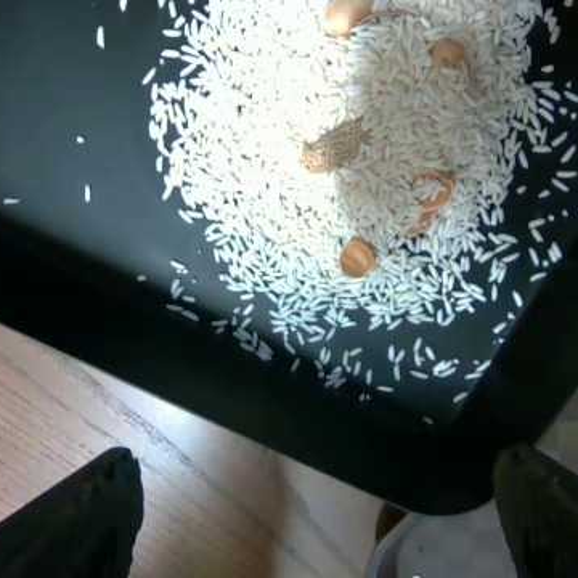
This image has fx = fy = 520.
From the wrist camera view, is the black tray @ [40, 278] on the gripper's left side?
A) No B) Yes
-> B) Yes
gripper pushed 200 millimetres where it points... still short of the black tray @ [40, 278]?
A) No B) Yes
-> A) No
